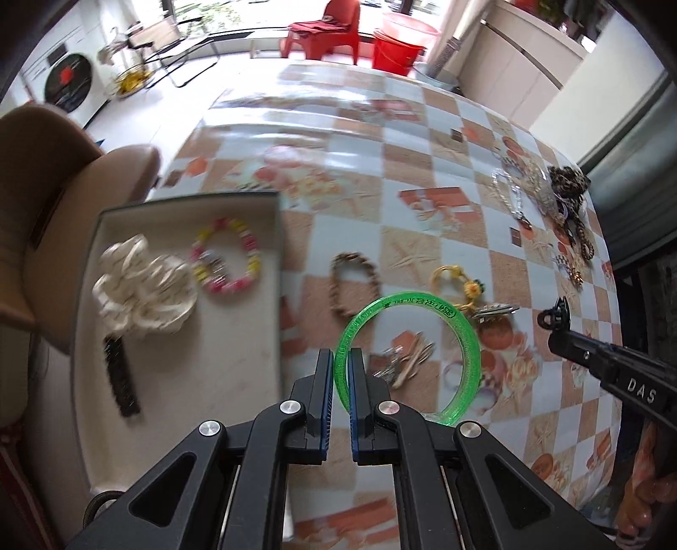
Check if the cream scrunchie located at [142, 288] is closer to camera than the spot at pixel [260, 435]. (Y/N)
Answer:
N
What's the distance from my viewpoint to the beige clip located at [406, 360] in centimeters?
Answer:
21.0
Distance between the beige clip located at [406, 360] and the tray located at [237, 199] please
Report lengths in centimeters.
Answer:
20.0
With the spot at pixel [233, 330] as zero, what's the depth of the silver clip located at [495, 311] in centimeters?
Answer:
3.6
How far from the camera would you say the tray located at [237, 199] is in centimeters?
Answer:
20.4
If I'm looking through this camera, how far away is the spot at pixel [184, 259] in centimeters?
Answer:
20.2
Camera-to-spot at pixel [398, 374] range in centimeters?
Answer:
20.5
